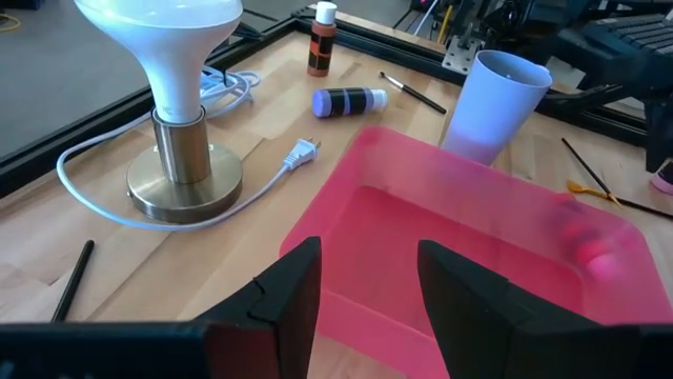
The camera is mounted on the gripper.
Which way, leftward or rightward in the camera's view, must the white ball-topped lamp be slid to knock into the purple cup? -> rightward
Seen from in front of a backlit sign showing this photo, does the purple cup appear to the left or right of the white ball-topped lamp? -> right
